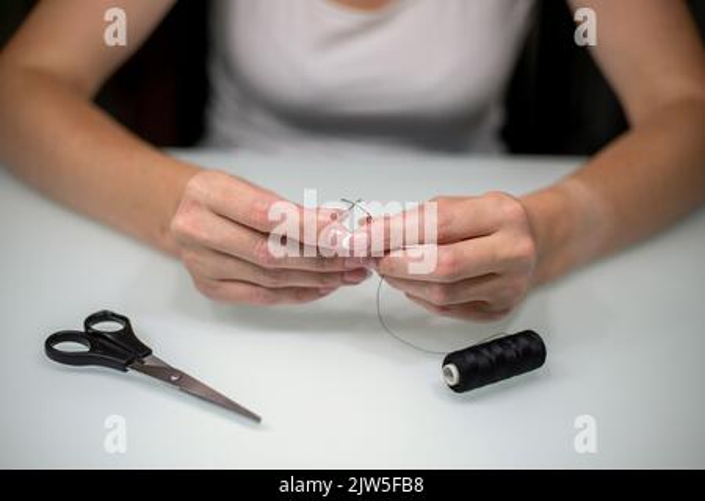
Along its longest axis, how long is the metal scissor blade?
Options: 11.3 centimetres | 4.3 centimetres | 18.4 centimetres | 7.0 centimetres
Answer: 7.0 centimetres
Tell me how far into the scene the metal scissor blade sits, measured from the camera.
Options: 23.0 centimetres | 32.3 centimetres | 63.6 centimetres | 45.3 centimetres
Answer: 63.6 centimetres
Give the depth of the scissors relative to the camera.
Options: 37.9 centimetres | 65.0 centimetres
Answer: 65.0 centimetres
